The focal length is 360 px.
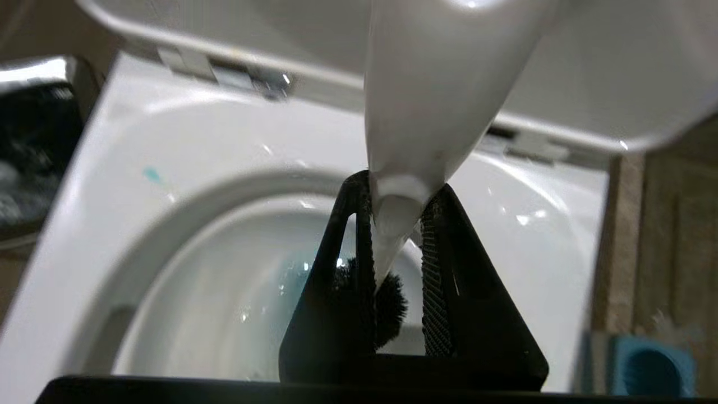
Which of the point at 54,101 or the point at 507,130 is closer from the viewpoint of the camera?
the point at 507,130

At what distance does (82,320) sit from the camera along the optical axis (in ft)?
0.792

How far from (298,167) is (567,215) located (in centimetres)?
20.4

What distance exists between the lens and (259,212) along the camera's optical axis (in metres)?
0.324

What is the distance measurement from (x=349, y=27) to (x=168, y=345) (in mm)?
309

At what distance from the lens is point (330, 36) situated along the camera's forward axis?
21.5 centimetres

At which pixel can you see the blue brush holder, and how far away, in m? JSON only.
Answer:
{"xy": [650, 367], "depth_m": 0.481}

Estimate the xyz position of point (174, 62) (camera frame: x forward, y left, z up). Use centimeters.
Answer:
(27.0, 14.1, 10.5)

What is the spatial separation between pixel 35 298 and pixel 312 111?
0.229 meters

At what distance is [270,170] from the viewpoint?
27.1 cm

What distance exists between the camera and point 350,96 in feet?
0.855

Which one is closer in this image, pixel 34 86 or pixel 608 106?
pixel 608 106

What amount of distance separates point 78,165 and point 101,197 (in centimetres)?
3.1

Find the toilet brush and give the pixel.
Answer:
[427, 96]

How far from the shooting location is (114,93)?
27.7 cm

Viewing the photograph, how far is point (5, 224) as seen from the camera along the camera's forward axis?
38.7cm

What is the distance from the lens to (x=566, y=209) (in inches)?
10.66

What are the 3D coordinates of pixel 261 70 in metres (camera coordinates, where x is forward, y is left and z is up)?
(0.256, 0.071, 0.093)

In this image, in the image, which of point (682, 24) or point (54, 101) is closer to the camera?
point (682, 24)
